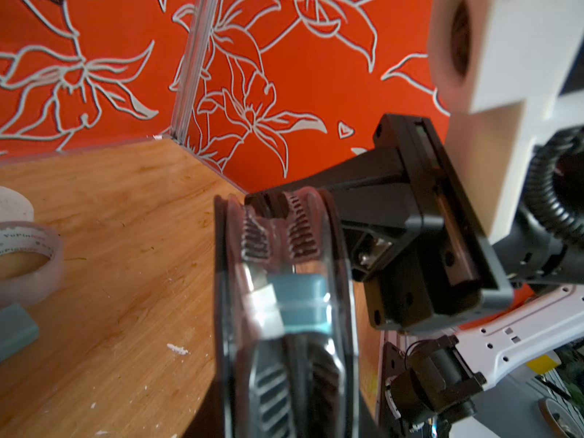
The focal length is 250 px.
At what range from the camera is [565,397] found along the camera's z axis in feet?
2.214

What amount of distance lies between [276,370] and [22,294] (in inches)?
14.49

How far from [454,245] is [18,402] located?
0.385 meters

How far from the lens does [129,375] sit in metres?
0.284

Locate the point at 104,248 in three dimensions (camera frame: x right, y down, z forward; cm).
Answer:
(-29.0, 4.2, 37.9)

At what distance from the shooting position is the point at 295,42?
56.5 centimetres

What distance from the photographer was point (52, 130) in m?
0.469

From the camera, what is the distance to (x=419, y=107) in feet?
1.714

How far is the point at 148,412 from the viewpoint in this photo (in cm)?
27.1

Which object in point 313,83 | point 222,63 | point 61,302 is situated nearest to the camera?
point 61,302

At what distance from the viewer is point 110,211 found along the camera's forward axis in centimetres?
43.0

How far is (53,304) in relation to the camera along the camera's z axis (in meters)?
0.298

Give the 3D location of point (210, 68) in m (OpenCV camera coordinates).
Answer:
(-0.223, -0.389, 0.662)

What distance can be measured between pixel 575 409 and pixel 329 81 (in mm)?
1010

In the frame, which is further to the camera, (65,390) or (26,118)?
(26,118)

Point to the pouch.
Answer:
(283,303)

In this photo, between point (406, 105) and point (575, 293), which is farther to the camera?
point (406, 105)

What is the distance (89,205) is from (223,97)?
42.8 cm
